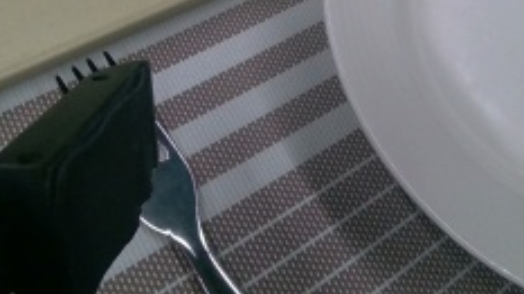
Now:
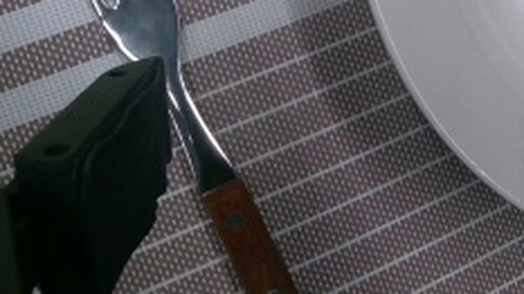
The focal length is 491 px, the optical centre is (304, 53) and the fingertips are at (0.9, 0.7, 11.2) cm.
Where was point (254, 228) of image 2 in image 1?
out of view
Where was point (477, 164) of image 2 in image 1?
[498, 264]
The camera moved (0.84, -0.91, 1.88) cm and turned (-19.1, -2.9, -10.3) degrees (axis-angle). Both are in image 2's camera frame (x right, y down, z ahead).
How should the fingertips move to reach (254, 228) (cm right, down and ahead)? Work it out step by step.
Same point in image 1: out of view, so can't triangulate
Depth by eye ≈ 15.6 cm
Right of the camera = (x - centre x) × depth / focal length = (254 - 304) × 15.6 / 491 = -1.6 cm
Down from the camera = (y - centre y) × depth / focal length = (228 - 53) × 15.6 / 491 = 5.6 cm
Offset = (right, down, depth) - fingertips = (-1.6, 5.6, 15.6) - (0.9, 0.7, 11.2) = (-2.5, 4.9, 4.4) cm
Between the fingers? no
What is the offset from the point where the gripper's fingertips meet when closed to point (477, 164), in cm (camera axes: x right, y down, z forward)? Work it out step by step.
Same point in image 1: (498, 264)
Lens distortion: small
Without the rotation = (498, 264) rotated by (19.1, 2.9, 10.3) degrees = (484, 122)
Shift in y = 122 - 164 = -42 px
Pixels from centre = 122 - 53 = 69 px
Depth = (focal length × move down - pixels from centre × move ahead) / shift = (491 × (-0.91) - 69 × 1.88) / (-42) = (-446.81 - 129.72) / (-42) = -576.53 / (-42) = 13.7 cm
Right of the camera = (x - centre x) × depth / focal length = (477 - 304) × 13.7 / 491 = 4.8 cm
Down from the camera = (y - centre y) × depth / focal length = (164 - 53) × 13.7 / 491 = 3.1 cm
Offset = (right, down, depth) - fingertips = (4.8, 3.1, 13.7) - (0.9, 0.7, 11.2) = (3.9, 2.4, 2.5) cm
Between the fingers? no
